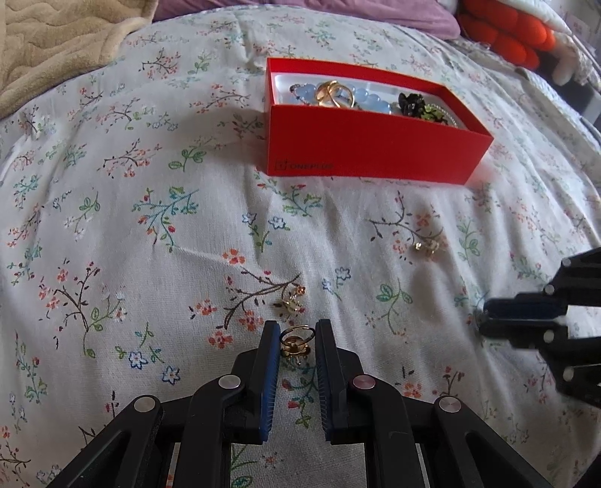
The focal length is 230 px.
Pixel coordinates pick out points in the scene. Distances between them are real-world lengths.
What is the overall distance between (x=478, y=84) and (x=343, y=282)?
0.500 metres

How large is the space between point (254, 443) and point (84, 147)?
0.284 meters

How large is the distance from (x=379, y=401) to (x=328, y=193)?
0.142 m

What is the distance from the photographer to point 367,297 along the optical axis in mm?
149

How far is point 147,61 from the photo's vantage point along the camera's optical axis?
262 mm

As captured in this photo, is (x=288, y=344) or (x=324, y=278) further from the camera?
(x=324, y=278)

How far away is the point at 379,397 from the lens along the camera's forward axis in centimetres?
7.0

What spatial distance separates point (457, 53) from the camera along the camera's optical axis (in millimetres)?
386

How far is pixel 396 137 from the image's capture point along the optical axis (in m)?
0.172

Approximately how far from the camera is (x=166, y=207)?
158 mm

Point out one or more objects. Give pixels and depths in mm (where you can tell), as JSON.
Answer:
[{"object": "red box", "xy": [375, 154], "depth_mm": 183}, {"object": "gold ring", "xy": [296, 339]}, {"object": "orange plush", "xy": [506, 33]}, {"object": "gold earring", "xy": [293, 302], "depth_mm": 140}, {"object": "beige blanket", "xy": [56, 45]}]

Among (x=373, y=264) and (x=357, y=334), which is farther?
(x=373, y=264)

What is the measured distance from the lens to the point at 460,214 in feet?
0.632

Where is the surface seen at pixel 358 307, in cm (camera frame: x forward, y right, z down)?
(14.5, 3.1, 3.0)

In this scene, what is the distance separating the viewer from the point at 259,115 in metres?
0.224

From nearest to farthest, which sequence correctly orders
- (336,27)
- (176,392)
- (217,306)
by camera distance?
1. (176,392)
2. (217,306)
3. (336,27)

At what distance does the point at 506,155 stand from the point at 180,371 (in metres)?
0.383

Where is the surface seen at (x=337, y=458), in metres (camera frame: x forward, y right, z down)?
(0.097, 0.016, 0.092)
